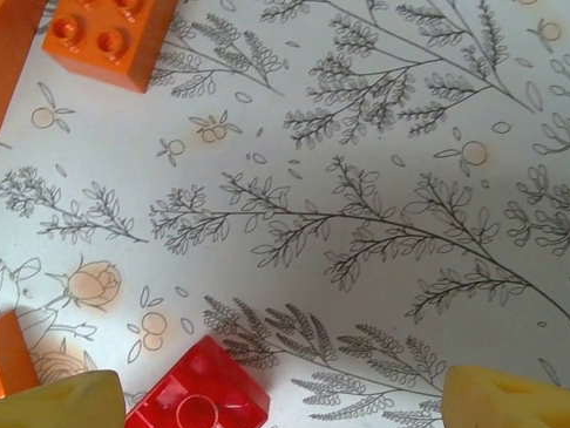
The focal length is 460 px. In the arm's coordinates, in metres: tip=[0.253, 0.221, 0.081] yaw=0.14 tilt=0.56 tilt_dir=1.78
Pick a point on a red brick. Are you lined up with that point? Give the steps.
Red brick: pixel (192, 427)
Going straight down, the gripper lands at: (289, 339)
Offset right in the image ≈ -0.030 m
Offset up in the image ≈ -0.023 m
Image right, in the arm's axes = (cos(yaw), sin(yaw)) = (cos(0.14), sin(0.14)) = (0.990, 0.140)
Image up, in the arm's axes = (-sin(yaw), cos(yaw)) = (-0.140, 0.990)
Move = offset right · image right + offset up · image up = -0.030 · (0.990, 0.140) + (-0.023) · (-0.140, 0.990) = (-0.026, -0.027) m
Goal = tip + move = (0.253, 0.221) + (-0.026, -0.027) = (0.227, 0.194) m
Distance to move = √((-0.026)² + (-0.027)²) = 0.037 m
Lined up (within 0.02 m)? 0.037 ≥ 0.02, so no
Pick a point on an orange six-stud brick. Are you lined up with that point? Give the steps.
Orange six-stud brick: pixel (114, 8)
Going straight down, the gripper lands at: (289, 339)
Offset right in the image ≈ -0.057 m
Offset up in the image ≈ 0.113 m
Image right, in the arm's axes = (cos(yaw), sin(yaw)) = (cos(0.14), sin(0.14)) = (0.990, 0.140)
Image up, in the arm's axes = (-sin(yaw), cos(yaw)) = (-0.140, 0.990)
Move = offset right · image right + offset up · image up = -0.057 · (0.990, 0.140) + 0.113 · (-0.140, 0.990) = (-0.072, 0.104) m
Goal = tip + move = (0.253, 0.221) + (-0.072, 0.104) = (0.181, 0.325) m
Distance to move = √((-0.072)² + 0.104²) = 0.126 m
Lined up (within 0.02 m)? 0.126 ≥ 0.02, so no
